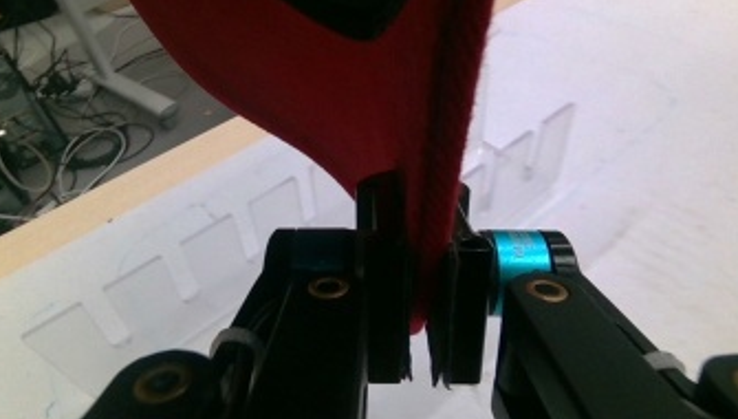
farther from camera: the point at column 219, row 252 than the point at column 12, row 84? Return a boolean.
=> false
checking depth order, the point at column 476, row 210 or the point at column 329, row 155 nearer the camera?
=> the point at column 329, row 155
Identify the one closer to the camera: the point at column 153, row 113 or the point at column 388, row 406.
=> the point at column 388, row 406
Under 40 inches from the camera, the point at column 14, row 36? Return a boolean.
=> false
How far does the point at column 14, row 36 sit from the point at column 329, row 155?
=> 105.4 inches
